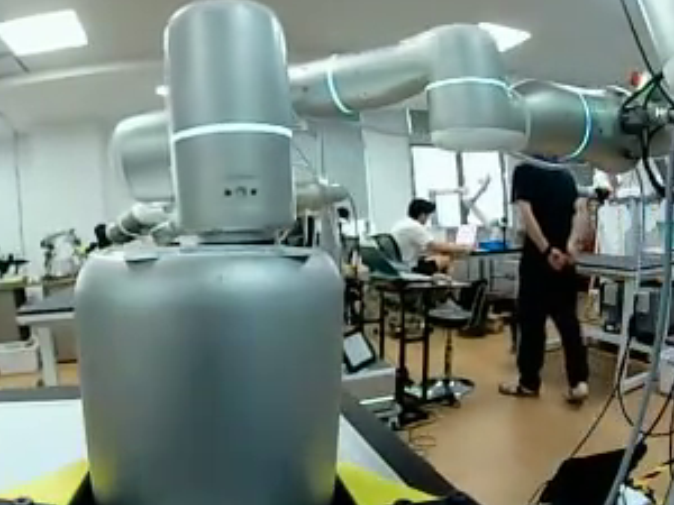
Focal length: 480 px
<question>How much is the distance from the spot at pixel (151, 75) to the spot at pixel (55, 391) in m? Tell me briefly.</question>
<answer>I'd say 3.84 m.</answer>
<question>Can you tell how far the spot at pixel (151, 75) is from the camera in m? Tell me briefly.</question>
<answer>Around 3.88 m.</answer>
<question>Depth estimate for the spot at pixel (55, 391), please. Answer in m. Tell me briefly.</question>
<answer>Looks like 0.73 m.</answer>
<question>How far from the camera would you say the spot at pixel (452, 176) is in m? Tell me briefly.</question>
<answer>Roughly 5.88 m.</answer>
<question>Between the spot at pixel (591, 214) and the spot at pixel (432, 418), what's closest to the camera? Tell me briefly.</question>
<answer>Closer: the spot at pixel (432, 418)</answer>
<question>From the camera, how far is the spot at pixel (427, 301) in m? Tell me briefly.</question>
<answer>2.83 m or so.</answer>
